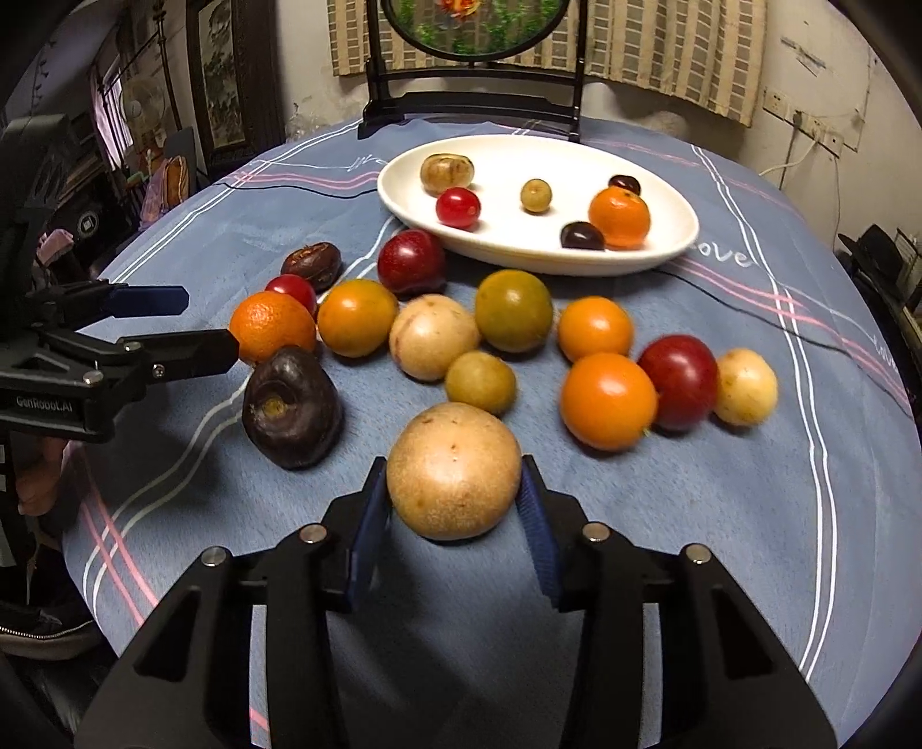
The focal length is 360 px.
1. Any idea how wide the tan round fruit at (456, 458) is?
40 millimeters
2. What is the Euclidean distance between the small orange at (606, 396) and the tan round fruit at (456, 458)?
61 millimeters
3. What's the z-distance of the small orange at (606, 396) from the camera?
120 millimeters
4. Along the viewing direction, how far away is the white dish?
238 millimeters
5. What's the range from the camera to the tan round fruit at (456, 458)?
99 millimeters
